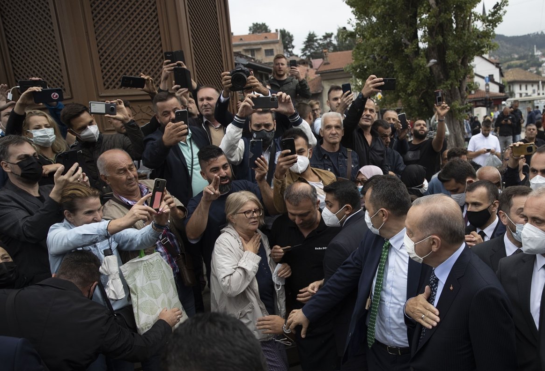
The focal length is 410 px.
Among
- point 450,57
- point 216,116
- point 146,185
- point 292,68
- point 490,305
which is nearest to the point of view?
point 490,305

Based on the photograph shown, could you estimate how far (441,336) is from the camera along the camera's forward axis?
231cm

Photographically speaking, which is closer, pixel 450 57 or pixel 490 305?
pixel 490 305

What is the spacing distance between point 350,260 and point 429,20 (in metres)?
15.1

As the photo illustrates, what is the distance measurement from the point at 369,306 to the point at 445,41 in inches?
627

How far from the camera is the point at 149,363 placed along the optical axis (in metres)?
3.37

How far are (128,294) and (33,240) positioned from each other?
0.86 m

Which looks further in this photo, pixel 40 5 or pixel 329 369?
pixel 40 5

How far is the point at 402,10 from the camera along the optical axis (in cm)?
1665

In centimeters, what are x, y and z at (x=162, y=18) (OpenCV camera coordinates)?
(-183, -277, 683)

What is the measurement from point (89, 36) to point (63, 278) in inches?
207

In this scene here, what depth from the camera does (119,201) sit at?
3675 mm

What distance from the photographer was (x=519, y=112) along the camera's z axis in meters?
17.8

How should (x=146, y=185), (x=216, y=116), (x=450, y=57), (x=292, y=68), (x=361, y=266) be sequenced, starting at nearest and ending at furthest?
1. (x=361, y=266)
2. (x=146, y=185)
3. (x=216, y=116)
4. (x=292, y=68)
5. (x=450, y=57)

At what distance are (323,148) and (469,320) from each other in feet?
10.1

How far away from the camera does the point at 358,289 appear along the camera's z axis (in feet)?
9.64

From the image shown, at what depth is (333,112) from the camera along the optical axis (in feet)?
16.6

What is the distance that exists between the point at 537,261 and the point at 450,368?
0.85 m

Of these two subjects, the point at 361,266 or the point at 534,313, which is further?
the point at 361,266

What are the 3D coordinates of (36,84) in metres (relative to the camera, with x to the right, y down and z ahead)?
(-2.64, -1.13, 4.60)

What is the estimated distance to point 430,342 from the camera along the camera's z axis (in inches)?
92.8

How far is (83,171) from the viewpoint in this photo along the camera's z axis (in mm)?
4195

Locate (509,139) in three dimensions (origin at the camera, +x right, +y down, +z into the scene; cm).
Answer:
(870, -168, 1513)
